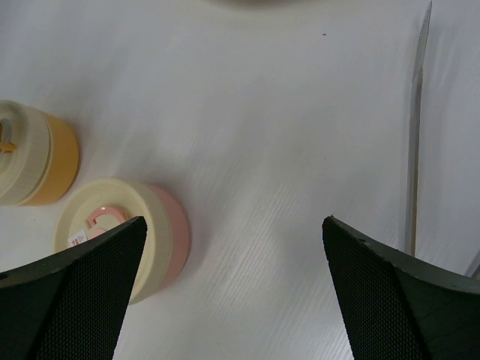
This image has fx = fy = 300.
Forward distance along the approach axis, fingertips to the lid seen at (25, 133)?

15.2 cm forward.

lateral offset of the lid seen at (25, 133) from the gripper fingers?

My estimate is 21.6 cm left.

